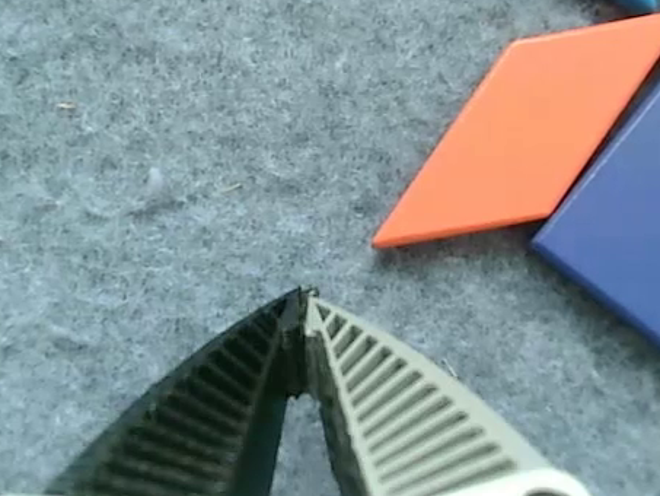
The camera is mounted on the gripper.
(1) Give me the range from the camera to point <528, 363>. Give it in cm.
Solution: 13
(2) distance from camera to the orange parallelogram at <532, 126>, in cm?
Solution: 12
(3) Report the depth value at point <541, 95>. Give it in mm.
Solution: 124
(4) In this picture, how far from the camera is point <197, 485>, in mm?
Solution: 86
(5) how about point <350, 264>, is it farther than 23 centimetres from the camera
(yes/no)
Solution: No.
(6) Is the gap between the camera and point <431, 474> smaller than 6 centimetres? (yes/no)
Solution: No.
